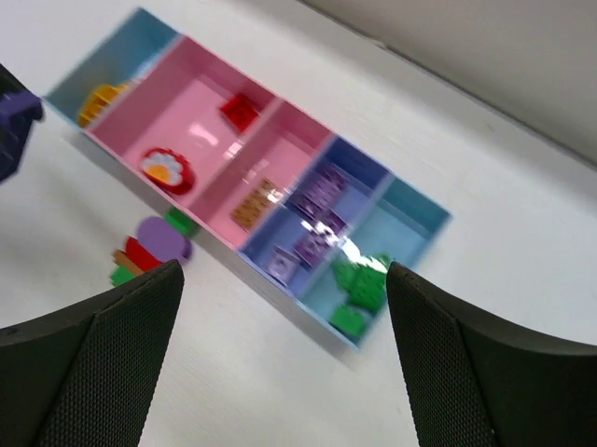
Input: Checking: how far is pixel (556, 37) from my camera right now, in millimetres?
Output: 365
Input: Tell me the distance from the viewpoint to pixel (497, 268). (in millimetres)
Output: 422
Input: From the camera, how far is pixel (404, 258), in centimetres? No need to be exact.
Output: 42
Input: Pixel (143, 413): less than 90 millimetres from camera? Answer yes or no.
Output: No
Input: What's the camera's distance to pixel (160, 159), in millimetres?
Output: 433
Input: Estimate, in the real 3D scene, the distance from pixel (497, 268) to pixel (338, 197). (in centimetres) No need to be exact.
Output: 20
